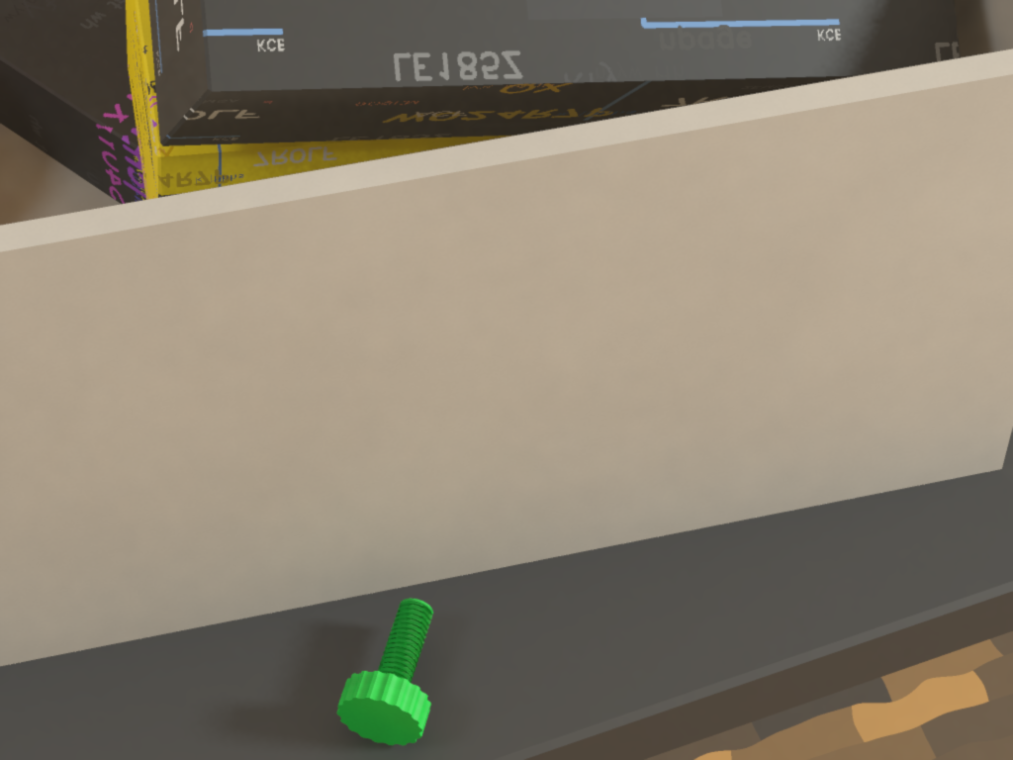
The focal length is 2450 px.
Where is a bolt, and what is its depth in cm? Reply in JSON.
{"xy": [390, 687], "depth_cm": 65.4}
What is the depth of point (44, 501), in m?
0.63
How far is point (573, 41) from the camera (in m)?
0.60
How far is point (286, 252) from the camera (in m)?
0.58
